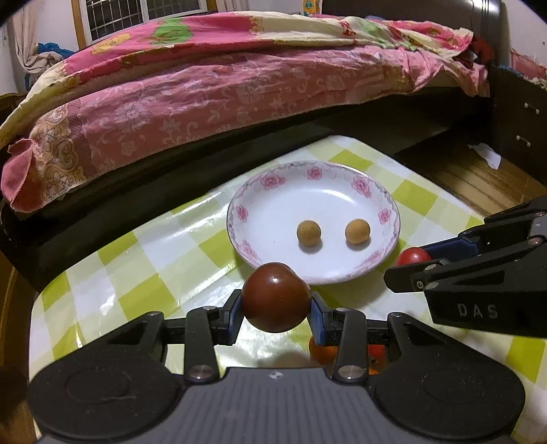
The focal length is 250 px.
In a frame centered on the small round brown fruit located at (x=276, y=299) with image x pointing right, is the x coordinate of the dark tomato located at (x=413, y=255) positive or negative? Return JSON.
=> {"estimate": "positive"}
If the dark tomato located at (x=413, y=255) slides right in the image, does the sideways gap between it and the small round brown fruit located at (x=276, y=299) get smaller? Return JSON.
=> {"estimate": "no"}
